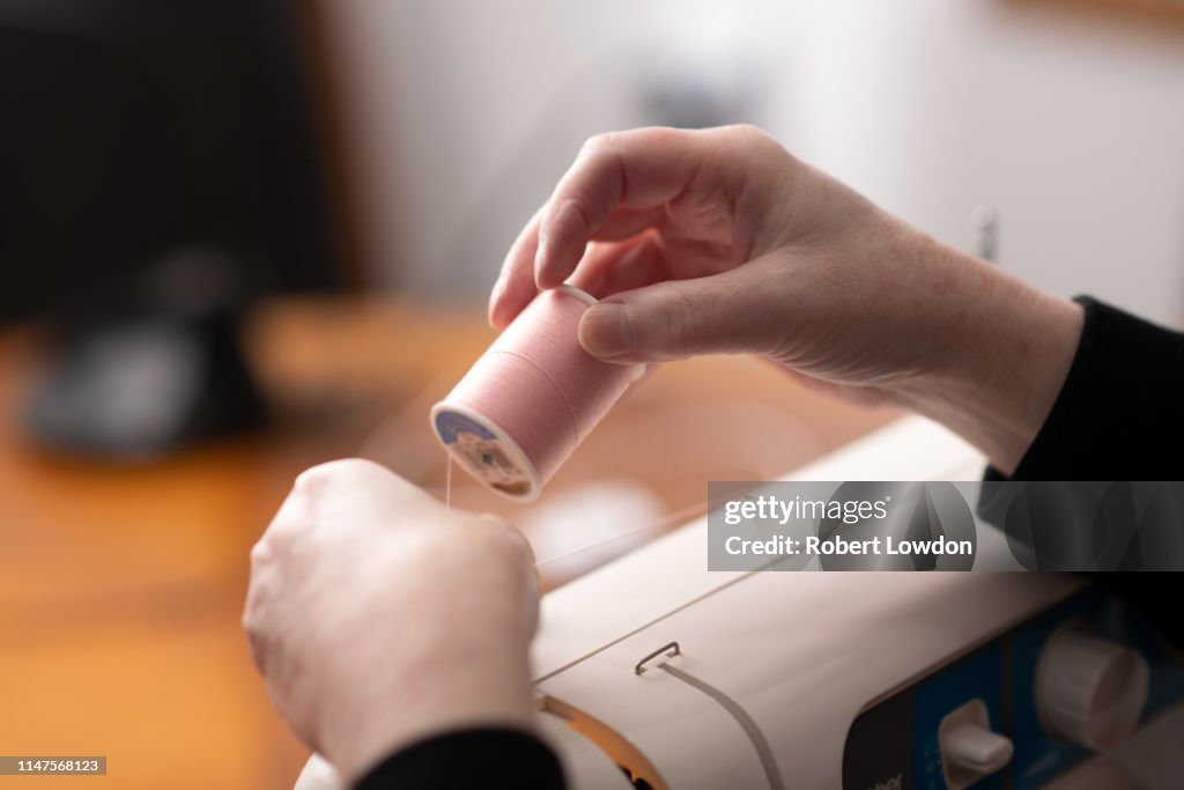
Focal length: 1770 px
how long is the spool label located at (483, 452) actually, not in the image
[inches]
1.1

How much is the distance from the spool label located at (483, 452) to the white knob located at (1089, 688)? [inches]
6.0

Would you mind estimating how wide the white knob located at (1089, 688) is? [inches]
1.2

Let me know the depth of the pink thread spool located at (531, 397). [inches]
15.2

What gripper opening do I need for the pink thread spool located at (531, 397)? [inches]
1.2

